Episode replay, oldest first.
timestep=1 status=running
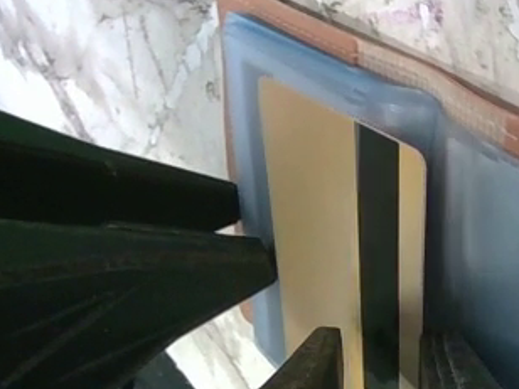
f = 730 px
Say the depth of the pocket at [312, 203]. 163 mm
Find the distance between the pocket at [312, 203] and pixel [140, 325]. 50 mm
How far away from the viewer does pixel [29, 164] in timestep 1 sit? 172 mm
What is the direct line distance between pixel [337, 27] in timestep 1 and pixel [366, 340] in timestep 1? 68 mm
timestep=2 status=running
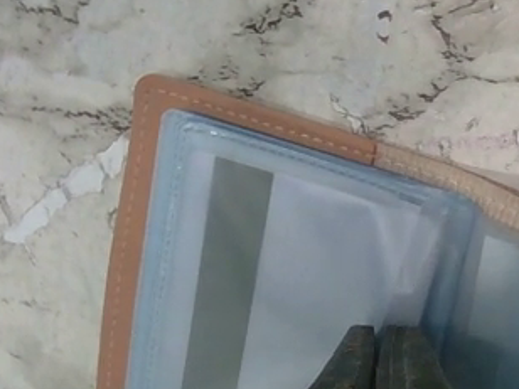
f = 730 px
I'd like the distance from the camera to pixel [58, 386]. 211 mm
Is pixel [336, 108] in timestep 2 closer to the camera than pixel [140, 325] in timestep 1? Yes
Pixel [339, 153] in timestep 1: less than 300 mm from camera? Yes
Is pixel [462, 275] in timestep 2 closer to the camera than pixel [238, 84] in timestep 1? Yes
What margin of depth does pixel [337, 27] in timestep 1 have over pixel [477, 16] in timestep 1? 36 mm
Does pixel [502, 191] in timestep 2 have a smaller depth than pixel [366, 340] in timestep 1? Yes
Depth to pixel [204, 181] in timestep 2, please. 166 mm
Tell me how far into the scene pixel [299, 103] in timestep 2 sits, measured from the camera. 157 mm
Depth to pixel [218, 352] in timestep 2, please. 173 mm
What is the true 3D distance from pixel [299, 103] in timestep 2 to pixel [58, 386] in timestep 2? 109 mm
